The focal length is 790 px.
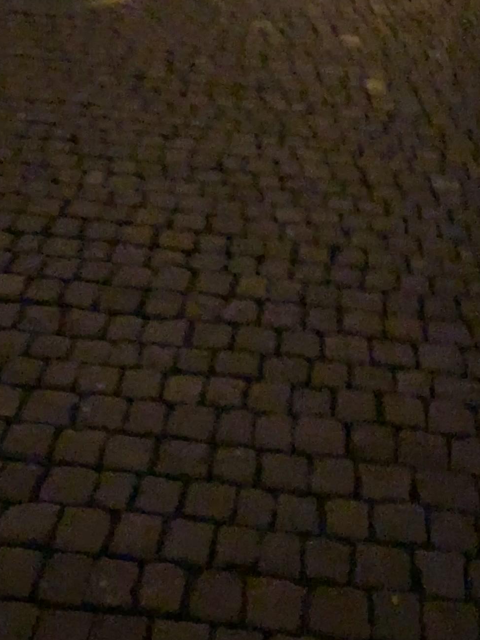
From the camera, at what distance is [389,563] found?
1494mm

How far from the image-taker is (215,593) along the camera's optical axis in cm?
142

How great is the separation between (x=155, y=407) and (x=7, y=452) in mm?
334

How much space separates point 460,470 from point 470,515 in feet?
0.38

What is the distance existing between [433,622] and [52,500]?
77 centimetres

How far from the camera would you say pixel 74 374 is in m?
1.85

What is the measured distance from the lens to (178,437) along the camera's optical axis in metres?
1.72

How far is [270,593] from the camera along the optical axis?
1413 millimetres

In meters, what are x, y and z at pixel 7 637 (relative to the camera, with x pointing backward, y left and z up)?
(-1.32, 0.40, -0.54)

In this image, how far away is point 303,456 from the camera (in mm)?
1688

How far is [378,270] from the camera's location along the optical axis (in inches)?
87.5

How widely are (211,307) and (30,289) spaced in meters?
0.49

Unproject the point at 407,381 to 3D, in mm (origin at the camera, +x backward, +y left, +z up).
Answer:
(-1848, -394, -145)

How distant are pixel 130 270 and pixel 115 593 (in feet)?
3.27

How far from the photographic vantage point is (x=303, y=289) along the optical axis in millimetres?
2129

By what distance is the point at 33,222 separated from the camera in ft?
7.74

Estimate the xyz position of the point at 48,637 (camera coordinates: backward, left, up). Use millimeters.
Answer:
(-1324, 328, -543)
